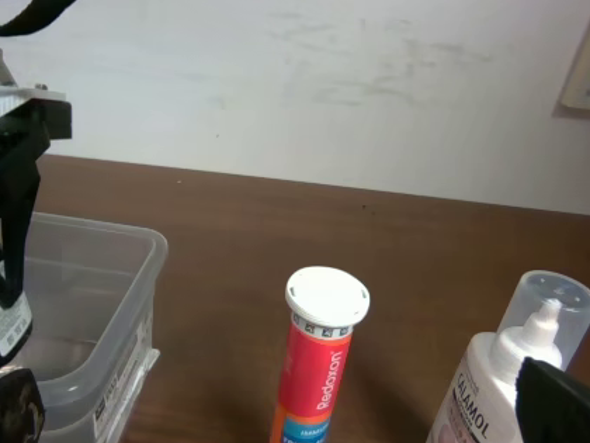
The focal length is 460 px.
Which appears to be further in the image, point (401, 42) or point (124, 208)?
point (401, 42)

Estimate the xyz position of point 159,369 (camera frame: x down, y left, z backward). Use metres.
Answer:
(0.104, 0.095, -0.312)

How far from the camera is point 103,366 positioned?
0.191 metres

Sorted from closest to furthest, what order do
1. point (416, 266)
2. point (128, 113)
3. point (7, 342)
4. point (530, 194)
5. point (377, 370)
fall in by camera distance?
1. point (7, 342)
2. point (377, 370)
3. point (416, 266)
4. point (128, 113)
5. point (530, 194)

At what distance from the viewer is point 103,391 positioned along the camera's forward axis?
0.646ft

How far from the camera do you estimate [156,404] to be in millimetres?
286

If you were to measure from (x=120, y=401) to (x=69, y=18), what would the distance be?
488 millimetres

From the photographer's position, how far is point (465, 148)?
61.0 centimetres

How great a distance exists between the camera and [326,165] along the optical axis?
0.621 metres

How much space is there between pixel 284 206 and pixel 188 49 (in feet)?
0.737

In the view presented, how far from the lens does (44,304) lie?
306 millimetres

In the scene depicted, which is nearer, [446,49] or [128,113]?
[446,49]

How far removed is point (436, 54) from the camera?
554 millimetres

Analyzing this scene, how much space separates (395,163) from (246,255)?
10.57 inches

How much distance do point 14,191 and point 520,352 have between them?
24.5cm

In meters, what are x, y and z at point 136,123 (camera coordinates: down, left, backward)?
(-0.131, 0.211, -0.594)

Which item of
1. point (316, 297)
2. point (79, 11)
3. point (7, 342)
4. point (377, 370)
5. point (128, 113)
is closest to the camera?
point (316, 297)

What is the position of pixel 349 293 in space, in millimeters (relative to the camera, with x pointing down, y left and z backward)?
(29, -22, -187)

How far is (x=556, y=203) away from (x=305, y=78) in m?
0.384

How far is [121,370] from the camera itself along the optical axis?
22.7 cm

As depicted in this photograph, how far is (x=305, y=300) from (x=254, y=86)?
446 millimetres

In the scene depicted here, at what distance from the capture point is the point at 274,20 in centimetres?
53.8

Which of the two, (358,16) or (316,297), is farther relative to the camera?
(358,16)
